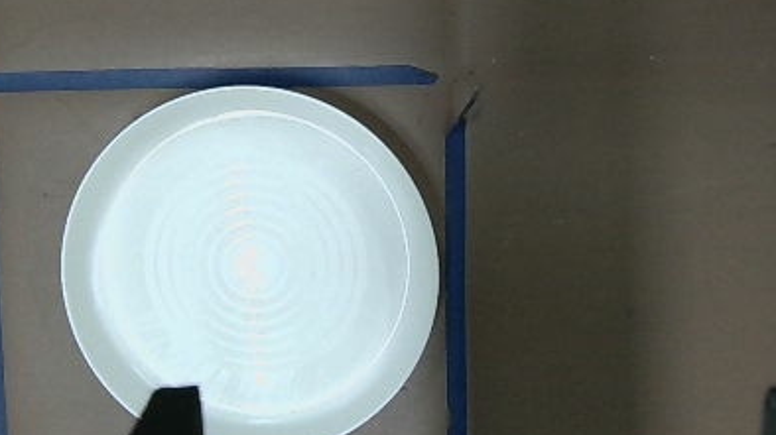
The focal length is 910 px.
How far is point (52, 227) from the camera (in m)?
0.463
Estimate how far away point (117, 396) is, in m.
0.457
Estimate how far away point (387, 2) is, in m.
0.443
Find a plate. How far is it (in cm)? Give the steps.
Position in the image: (253, 252)
Edges: (81, 184), (419, 353)
Span in pixels = √((419 − 81)² + (353 − 184)²) = 378 px
Physical span ≈ 18.6 cm
Depth = focal length × physical span / span in pixels = 910 × 18.6 / 378 = 44.8 cm
